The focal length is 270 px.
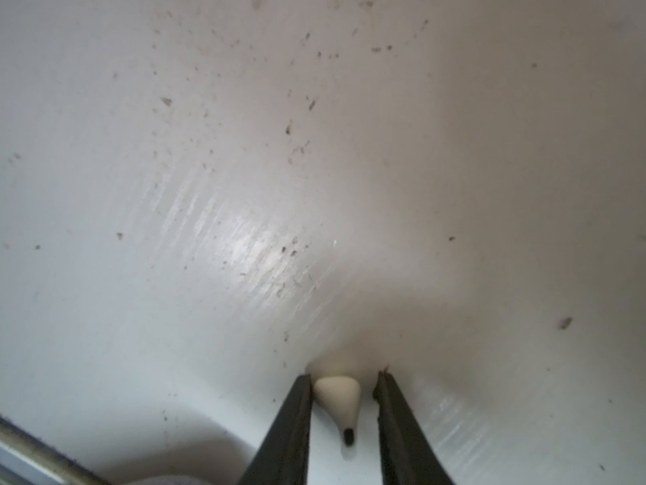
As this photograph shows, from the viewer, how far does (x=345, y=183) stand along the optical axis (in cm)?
8.3

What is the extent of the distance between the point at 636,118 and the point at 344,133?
0.271ft

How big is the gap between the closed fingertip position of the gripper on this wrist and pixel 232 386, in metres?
0.040

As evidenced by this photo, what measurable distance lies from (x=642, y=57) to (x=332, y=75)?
0.085 meters

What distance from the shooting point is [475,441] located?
0.320 feet

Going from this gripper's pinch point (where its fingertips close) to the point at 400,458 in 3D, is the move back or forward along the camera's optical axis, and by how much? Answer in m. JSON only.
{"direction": "back", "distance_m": 0.036}

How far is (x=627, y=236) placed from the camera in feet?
0.249

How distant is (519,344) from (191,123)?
12.4 cm

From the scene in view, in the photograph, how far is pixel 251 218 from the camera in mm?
88

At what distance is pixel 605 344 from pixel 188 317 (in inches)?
5.55

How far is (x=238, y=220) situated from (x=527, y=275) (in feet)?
0.306

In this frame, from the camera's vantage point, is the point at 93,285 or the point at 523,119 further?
the point at 93,285

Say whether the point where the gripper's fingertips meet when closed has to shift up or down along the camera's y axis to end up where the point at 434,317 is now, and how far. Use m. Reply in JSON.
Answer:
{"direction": "up", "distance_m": 0.025}

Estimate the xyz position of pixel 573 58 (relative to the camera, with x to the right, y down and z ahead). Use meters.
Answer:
(0.069, -0.047, 0.068)

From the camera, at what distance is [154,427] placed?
11.1 centimetres

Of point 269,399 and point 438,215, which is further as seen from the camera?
point 269,399

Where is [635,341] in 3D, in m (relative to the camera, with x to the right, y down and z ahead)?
(0.103, 0.031, 0.083)

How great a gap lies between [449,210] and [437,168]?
13 mm

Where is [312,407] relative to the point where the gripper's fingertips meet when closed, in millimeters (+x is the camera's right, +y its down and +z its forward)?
(-10, 8, 6)

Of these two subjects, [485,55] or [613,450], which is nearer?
[485,55]

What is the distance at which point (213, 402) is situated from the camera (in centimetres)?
10.6

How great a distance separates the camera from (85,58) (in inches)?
3.27

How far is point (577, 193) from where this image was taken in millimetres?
75

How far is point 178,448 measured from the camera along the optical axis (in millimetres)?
112

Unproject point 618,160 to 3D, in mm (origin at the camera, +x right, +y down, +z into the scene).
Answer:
(86, -22, 72)
